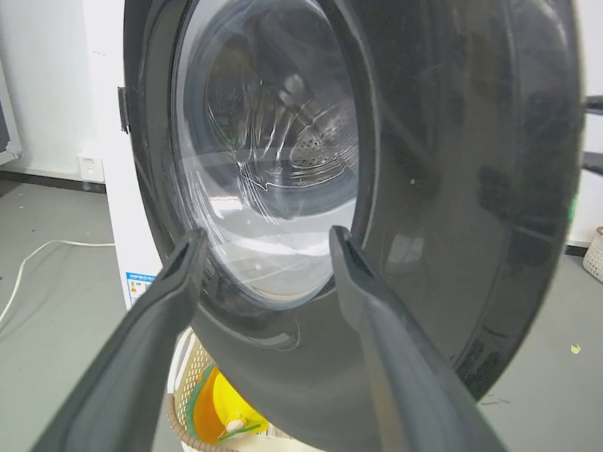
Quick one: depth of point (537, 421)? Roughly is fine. ~0.63 m
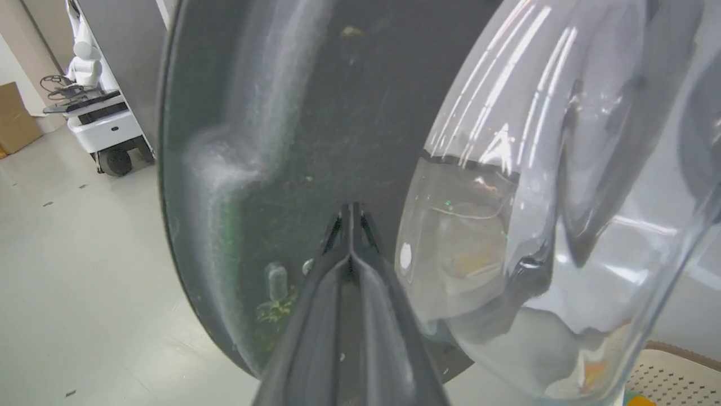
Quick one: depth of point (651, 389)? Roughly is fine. ~0.38 m
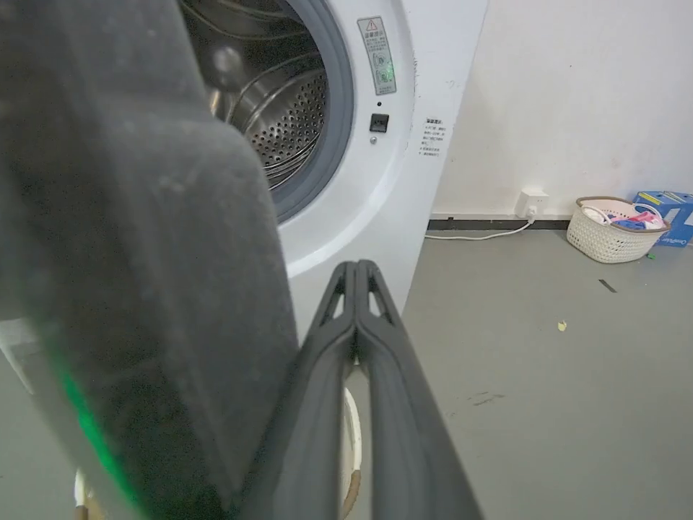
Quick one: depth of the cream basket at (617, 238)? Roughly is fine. ~1.07 m
